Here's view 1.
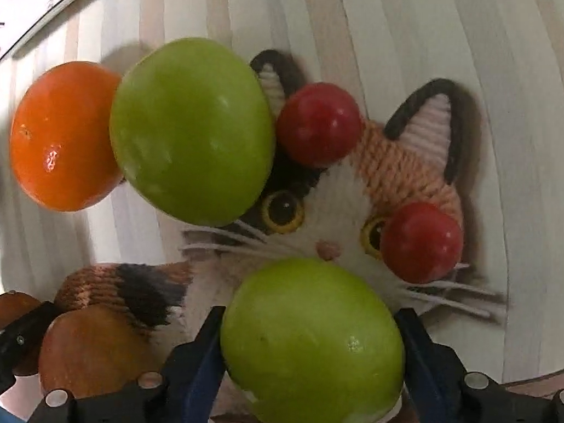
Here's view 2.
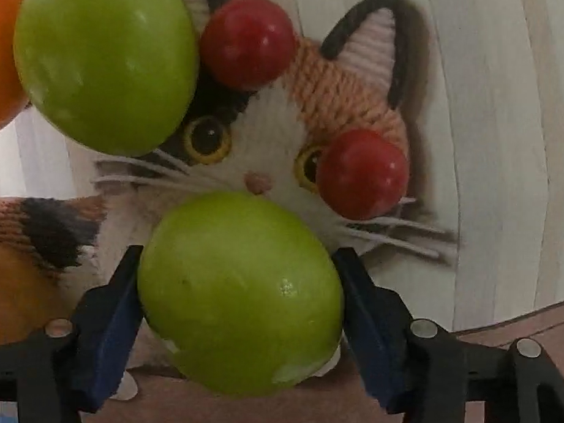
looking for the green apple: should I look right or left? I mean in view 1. Left.
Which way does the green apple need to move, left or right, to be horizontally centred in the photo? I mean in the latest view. Right.
